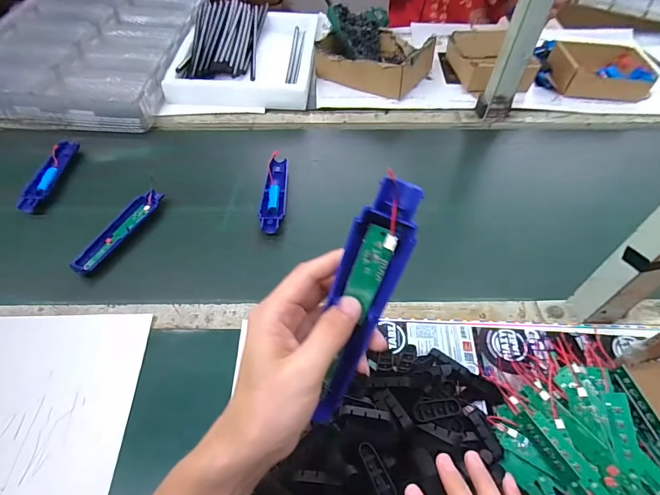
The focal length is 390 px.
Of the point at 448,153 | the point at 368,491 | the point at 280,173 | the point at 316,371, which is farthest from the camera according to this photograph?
the point at 448,153

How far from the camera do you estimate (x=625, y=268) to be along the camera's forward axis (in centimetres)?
44.4

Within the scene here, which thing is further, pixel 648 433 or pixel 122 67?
pixel 122 67

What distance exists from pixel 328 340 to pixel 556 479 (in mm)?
303

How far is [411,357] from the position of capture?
45.3cm

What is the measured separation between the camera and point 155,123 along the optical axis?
765mm

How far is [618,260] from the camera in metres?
0.454

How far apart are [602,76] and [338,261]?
95.1 centimetres

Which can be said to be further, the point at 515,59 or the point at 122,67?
the point at 122,67

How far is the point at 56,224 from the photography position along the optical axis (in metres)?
0.646

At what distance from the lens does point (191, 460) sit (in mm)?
244

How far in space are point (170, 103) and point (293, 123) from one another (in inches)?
10.02

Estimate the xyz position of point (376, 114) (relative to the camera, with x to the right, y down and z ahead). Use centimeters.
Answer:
(9.1, -27.0, 81.8)

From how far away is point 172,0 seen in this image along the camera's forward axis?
41.75 inches

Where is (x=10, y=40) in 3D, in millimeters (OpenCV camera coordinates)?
(-746, -480, 903)

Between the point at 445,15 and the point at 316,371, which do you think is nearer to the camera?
the point at 316,371

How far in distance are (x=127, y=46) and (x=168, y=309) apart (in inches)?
27.71

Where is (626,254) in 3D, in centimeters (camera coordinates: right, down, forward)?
(32.1, 0.9, 44.3)

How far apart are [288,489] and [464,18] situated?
1.241 metres

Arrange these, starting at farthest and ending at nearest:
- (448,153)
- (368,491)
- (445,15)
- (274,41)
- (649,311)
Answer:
(445,15) > (274,41) > (448,153) > (649,311) > (368,491)

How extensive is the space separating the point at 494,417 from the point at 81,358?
474mm

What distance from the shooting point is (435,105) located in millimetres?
823

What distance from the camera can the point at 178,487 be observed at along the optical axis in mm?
240
